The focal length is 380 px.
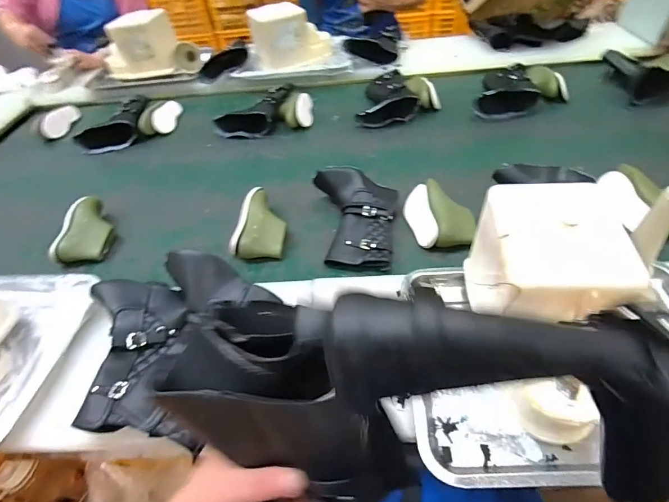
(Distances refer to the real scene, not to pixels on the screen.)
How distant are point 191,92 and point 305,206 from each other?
30.76 inches

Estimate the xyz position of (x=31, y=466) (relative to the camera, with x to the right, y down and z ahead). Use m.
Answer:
(-0.573, 0.408, 0.736)

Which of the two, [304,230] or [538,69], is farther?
[538,69]

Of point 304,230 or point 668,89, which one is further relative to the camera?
point 668,89

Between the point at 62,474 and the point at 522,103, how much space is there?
1442mm

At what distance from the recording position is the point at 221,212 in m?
0.830

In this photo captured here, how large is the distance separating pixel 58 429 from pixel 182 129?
34.28 inches

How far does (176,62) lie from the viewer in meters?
1.360

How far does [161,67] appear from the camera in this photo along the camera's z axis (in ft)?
4.273

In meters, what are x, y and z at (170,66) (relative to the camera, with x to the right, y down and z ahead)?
(-0.547, -0.617, 1.311)

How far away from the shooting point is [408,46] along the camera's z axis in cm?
126.3

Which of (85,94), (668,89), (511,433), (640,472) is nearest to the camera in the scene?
(640,472)

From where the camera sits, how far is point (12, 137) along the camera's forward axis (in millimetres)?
1158

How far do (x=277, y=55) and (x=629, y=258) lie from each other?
1194mm

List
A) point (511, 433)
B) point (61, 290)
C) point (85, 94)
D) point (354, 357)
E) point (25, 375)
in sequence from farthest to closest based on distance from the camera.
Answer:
point (85, 94) > point (61, 290) > point (25, 375) > point (511, 433) > point (354, 357)

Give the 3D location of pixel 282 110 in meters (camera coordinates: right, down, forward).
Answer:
(-0.148, -0.403, 1.106)

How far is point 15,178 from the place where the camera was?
1.013 meters

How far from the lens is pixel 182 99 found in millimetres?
1249

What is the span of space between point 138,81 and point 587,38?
1470 millimetres

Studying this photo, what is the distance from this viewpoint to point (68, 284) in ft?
2.140

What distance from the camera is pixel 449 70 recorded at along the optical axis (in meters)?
1.166

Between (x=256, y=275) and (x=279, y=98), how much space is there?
662 millimetres

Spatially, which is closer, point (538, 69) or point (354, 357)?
point (354, 357)
